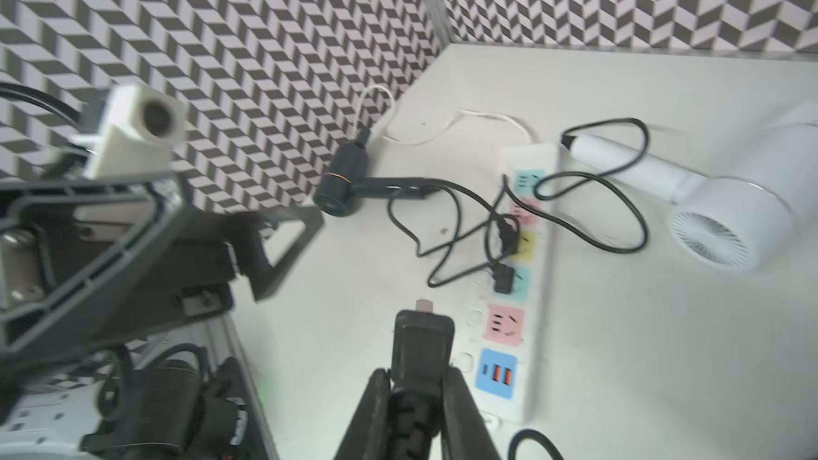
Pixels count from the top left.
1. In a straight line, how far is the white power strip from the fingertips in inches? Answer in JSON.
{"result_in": 9.3}
